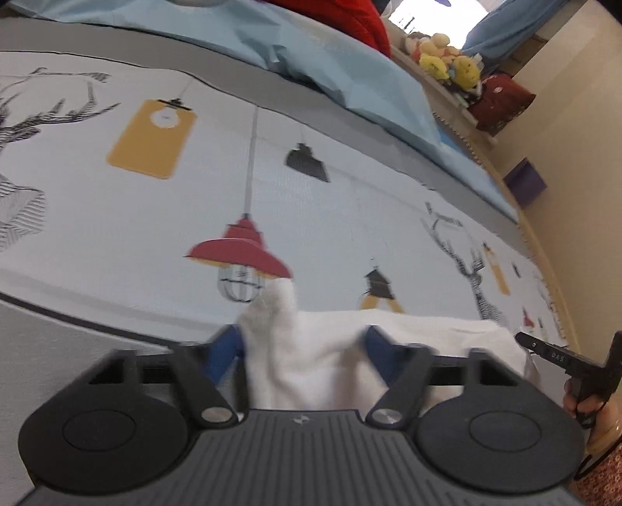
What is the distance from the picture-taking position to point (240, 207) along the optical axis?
0.233 metres

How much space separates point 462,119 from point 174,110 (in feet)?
4.664

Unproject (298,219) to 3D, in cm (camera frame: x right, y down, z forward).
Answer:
(-0.4, -3.6, 26.2)

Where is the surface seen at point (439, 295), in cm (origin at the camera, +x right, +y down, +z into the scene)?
(16.4, 4.4, 32.0)

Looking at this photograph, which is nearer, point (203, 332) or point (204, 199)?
point (203, 332)

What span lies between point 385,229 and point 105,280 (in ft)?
0.959

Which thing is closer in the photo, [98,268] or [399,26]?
[98,268]

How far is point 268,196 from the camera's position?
25.7cm

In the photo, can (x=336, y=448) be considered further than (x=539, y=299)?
No

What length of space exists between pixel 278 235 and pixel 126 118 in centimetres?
19.0

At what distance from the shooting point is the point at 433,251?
0.372 meters

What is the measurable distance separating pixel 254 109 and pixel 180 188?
0.625 ft

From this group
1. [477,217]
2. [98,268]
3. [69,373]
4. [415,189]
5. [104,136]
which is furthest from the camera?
[477,217]

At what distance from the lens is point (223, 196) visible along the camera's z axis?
229 mm

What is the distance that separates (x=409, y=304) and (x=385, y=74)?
1.642ft

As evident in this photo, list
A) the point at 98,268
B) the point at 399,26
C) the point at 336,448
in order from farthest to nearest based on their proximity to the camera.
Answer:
the point at 399,26, the point at 98,268, the point at 336,448

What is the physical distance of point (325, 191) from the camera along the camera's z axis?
310 millimetres

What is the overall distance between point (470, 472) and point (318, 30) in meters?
0.641

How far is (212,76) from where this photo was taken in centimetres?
33.5

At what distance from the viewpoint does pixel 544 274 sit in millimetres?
787

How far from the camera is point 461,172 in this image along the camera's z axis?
686 mm

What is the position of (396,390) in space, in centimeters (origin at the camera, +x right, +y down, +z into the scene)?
(2.5, 3.6, 7.0)

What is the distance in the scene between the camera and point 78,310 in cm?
12.5
